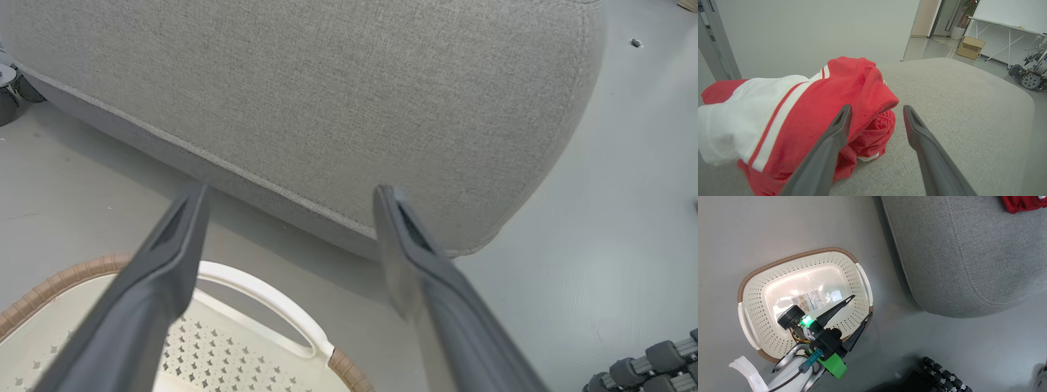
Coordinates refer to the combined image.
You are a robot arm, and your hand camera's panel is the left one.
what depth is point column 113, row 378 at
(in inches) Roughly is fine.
Around 2 inches
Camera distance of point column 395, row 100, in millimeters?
Around 285 millimeters
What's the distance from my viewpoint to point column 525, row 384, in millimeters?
Around 65 millimeters
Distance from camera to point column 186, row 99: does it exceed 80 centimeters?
No
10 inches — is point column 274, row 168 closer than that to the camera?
No
